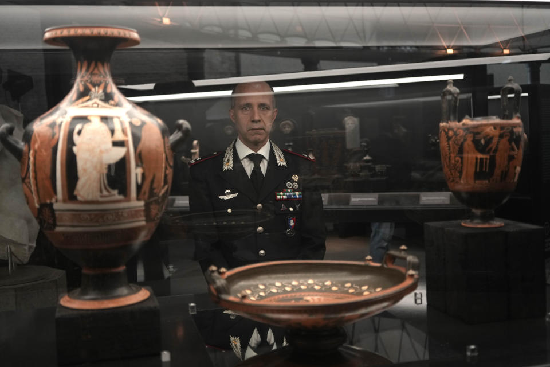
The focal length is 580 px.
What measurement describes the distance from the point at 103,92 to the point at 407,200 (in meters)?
1.44

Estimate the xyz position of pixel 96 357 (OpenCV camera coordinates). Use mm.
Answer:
(-541, 527, 1767)

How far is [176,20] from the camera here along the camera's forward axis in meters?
2.34

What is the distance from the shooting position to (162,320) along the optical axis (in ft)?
6.88

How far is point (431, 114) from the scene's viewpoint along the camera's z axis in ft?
8.43

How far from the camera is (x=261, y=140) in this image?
2.46 metres

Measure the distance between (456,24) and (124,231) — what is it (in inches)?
70.5

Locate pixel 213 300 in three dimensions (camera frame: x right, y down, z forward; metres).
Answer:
(-0.17, 0.33, 1.63)

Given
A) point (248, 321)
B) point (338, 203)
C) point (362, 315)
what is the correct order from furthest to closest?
point (338, 203), point (248, 321), point (362, 315)

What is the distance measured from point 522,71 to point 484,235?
90 cm

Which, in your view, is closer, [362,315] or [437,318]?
[362,315]

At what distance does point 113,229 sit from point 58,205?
0.55ft

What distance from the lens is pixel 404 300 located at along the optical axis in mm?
2412

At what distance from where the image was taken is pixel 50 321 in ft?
6.81

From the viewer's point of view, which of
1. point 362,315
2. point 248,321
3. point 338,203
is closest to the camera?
point 362,315

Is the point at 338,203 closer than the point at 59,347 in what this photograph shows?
No

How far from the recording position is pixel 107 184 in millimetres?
1669

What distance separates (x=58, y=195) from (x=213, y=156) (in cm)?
86

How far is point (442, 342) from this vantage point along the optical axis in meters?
1.98

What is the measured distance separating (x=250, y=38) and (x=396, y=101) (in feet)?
2.32

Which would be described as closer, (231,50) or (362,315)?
(362,315)

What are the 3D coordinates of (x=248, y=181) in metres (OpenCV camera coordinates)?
(-0.11, -0.01, 2.46)

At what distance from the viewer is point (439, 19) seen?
104 inches
